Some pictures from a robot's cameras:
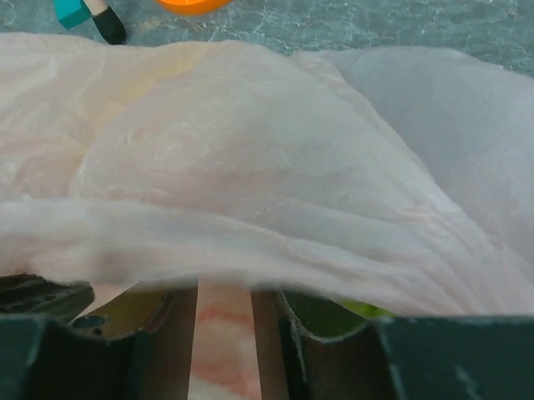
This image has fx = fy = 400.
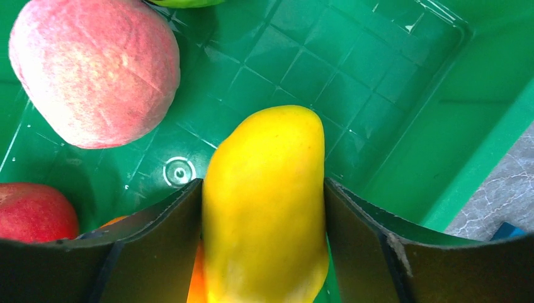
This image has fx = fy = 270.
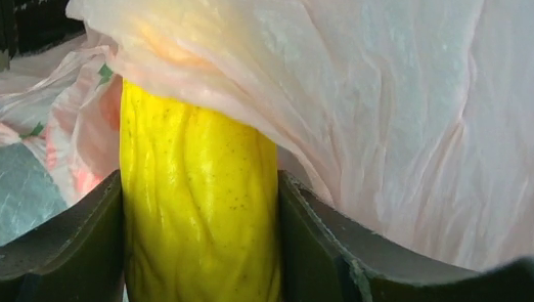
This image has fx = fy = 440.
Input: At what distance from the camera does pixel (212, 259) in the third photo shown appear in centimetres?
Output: 10.7 cm
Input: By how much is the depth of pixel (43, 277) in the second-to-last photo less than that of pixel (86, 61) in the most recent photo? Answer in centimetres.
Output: 14.0 cm
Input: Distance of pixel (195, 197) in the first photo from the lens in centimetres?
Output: 13.8 cm
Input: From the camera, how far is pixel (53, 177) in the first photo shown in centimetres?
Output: 14.5 cm
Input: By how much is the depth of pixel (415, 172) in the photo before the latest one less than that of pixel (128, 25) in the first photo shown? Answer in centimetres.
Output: 18.5 cm
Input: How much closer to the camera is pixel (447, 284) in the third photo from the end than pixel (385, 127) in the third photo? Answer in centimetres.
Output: 7.4 cm
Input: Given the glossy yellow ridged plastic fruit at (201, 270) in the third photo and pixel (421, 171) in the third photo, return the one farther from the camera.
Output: pixel (421, 171) in the third photo
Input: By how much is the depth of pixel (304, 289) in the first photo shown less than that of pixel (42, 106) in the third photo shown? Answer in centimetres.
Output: 12.3 cm
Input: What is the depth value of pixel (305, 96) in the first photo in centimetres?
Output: 14.9 cm
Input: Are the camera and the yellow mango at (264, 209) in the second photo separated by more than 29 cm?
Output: no
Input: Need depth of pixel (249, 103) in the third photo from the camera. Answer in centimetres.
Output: 12.2 cm
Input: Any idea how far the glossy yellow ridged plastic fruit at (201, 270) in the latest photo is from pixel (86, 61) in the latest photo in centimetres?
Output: 12.2 cm
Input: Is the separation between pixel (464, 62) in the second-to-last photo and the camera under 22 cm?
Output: yes
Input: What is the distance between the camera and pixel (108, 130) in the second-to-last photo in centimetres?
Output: 12.5 cm
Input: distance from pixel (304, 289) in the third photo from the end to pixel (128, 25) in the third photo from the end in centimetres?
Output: 30.9 cm
